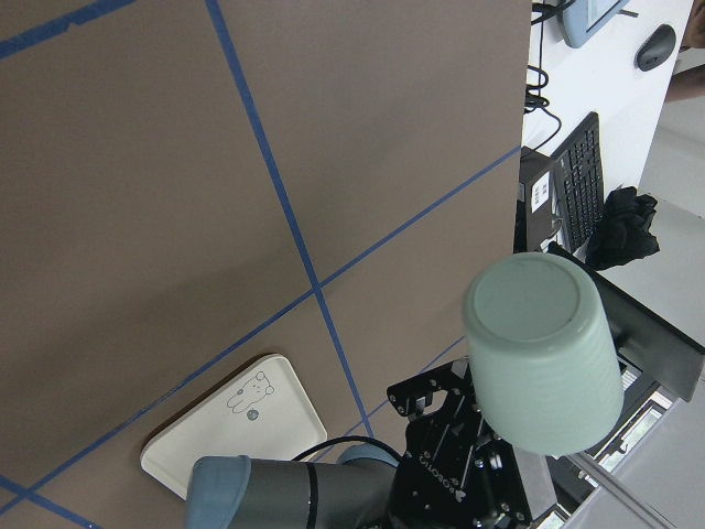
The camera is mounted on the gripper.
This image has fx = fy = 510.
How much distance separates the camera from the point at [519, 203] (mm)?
994 millimeters from the camera.
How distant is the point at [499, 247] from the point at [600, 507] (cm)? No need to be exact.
That's roughly 76 centimeters.
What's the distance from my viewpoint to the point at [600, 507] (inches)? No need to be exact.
It's 48 inches away.
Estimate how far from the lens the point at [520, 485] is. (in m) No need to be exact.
Approximately 0.35 meters.
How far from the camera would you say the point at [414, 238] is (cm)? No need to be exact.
The depth is 75 centimeters.
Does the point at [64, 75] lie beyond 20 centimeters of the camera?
yes
